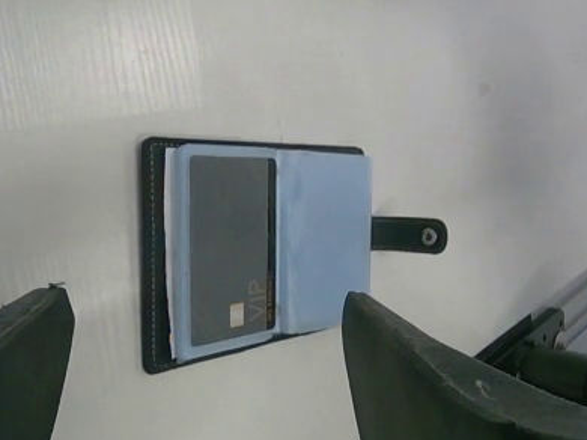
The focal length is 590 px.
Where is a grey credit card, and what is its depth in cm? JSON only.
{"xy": [232, 190], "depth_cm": 27.7}
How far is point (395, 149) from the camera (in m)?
0.378
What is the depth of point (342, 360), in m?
0.354
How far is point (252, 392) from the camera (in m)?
0.306
